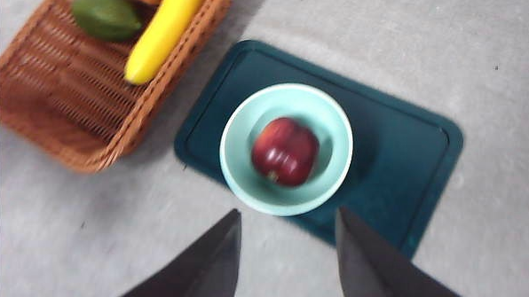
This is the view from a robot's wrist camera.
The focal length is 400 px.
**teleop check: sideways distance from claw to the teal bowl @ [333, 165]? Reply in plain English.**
Compared with the fingertips, the teal bowl @ [333, 165] sits off to the side by 4.3 cm right.

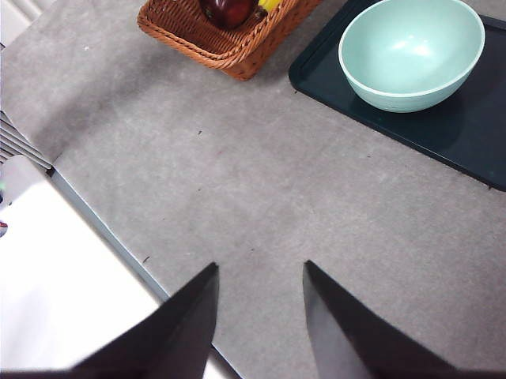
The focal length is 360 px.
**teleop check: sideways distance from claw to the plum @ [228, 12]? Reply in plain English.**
Compared with the fingertips, the plum @ [228, 12] sits off to the side by 3.8 cm left.

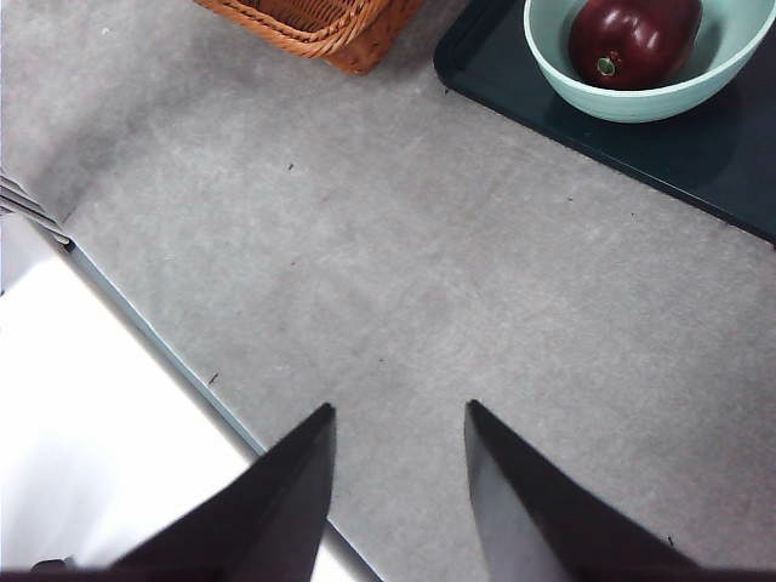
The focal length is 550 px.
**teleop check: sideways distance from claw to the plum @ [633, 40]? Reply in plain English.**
Compared with the fingertips, the plum @ [633, 40] sits off to the side by 11.9 cm right.

